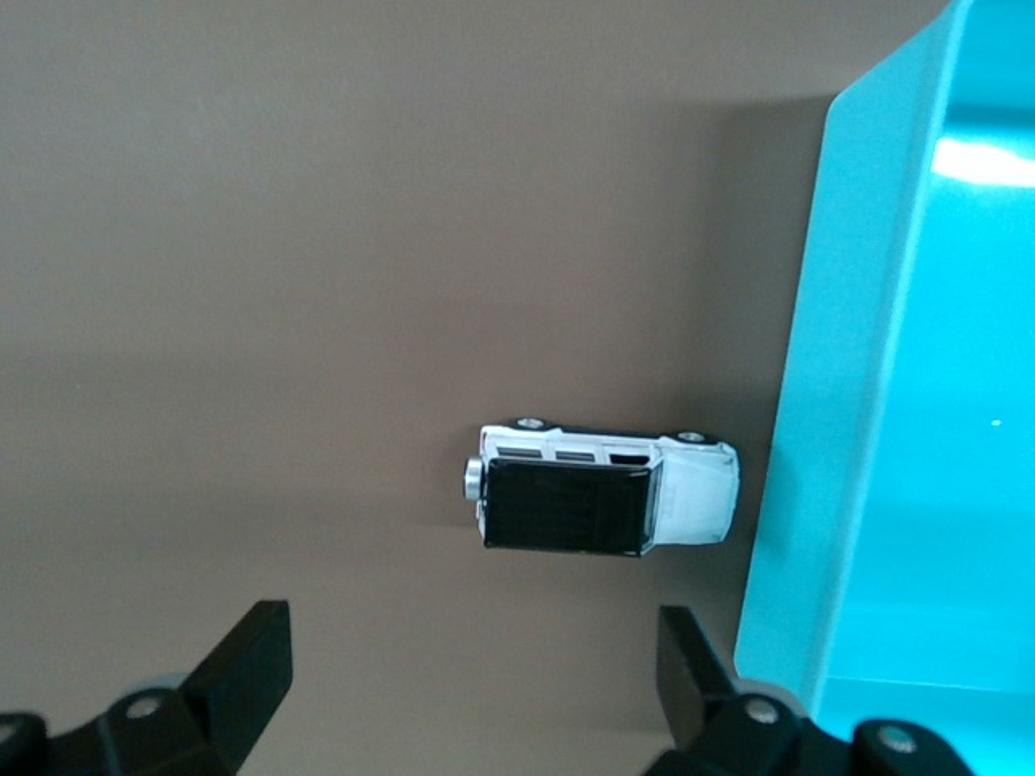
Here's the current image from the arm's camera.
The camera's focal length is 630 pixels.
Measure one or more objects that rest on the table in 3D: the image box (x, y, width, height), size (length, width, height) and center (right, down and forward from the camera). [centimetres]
1. white toy car: [464, 417, 275, 139]; [12.4, 5.0, 4.9]; [4.0, 4.4, 29.5] cm

